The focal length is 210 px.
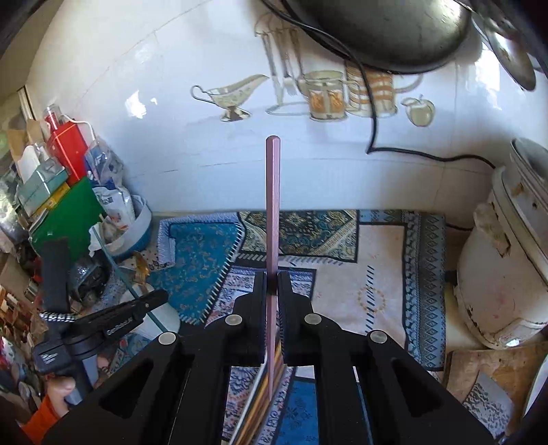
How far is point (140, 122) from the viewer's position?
346mm

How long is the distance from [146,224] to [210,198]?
0.201 meters

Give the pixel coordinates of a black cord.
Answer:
(411, 150)

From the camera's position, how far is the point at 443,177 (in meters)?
0.253

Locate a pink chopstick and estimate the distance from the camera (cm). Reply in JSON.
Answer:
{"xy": [273, 205], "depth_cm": 10.4}

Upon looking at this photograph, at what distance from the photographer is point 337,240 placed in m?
0.398

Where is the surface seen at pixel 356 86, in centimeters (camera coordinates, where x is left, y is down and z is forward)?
(-11.7, -18.4, 21.6)

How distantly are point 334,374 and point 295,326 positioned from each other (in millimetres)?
29

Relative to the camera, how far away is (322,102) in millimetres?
249

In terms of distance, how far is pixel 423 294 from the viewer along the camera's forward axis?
278mm

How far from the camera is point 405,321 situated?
260 mm

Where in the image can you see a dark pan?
(393, 30)

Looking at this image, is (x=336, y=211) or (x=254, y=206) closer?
(x=336, y=211)

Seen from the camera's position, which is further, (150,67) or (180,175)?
(180,175)

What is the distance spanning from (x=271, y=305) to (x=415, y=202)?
332 millimetres

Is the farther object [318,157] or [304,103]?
[318,157]

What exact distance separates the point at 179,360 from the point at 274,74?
1.029 feet

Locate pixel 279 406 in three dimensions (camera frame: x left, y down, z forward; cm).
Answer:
(-1.7, 25.5, 21.8)

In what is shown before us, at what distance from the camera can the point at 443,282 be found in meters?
0.264

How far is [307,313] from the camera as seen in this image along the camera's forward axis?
3.26 inches

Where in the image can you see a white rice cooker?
[506, 274]
